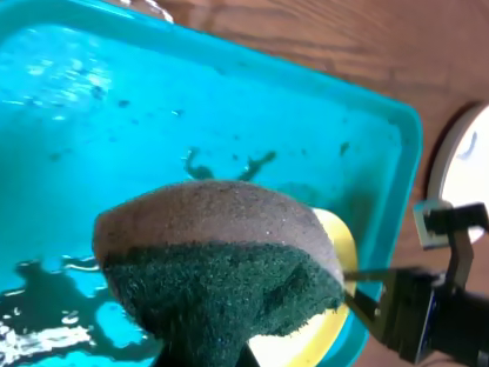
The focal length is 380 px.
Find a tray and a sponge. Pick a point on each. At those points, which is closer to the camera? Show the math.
Tray: pixel (114, 106), depth ≈ 22.7 cm
Sponge: pixel (214, 249), depth ≈ 6.7 cm
Comparison: 6.7 < 22.7
Closer: sponge
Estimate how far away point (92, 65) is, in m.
0.214
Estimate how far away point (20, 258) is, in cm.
22.2
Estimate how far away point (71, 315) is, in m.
0.249
